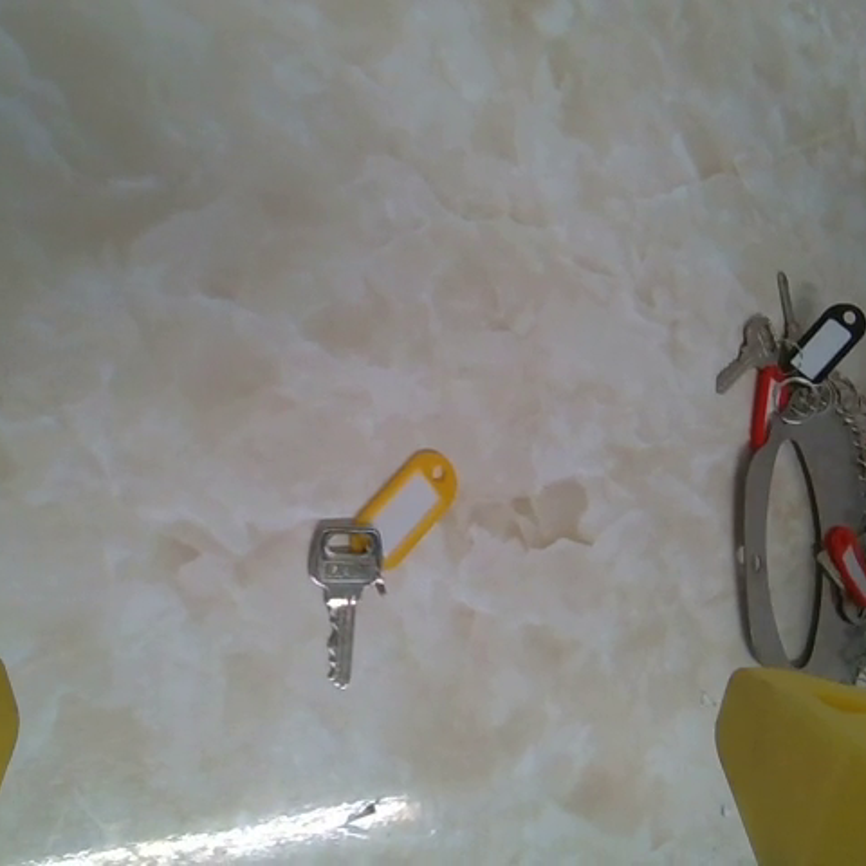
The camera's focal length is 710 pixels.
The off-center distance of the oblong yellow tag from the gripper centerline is 1.4 centimeters to the right.
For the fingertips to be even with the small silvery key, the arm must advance 12.0 centimeters.
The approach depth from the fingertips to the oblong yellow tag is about 14.2 centimeters.
